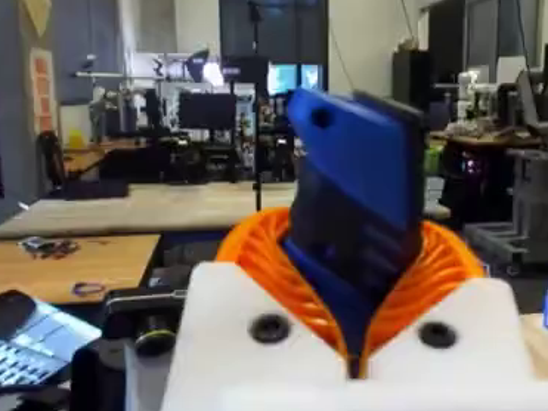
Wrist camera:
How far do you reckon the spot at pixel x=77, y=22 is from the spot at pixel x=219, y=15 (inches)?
The distance is about 68.2 inches.
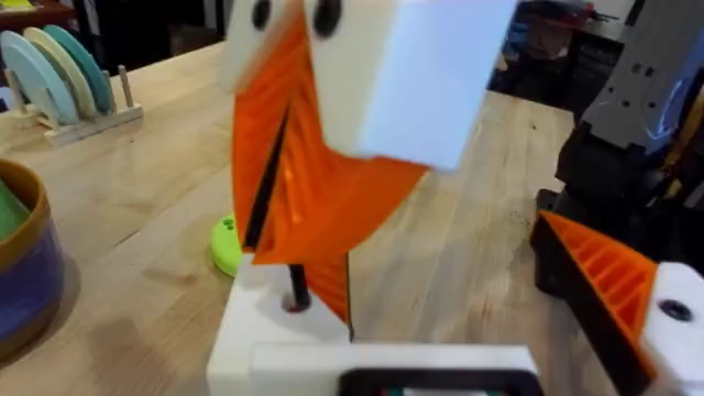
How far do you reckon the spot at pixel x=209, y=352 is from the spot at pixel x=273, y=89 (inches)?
The distance is about 9.2 inches.
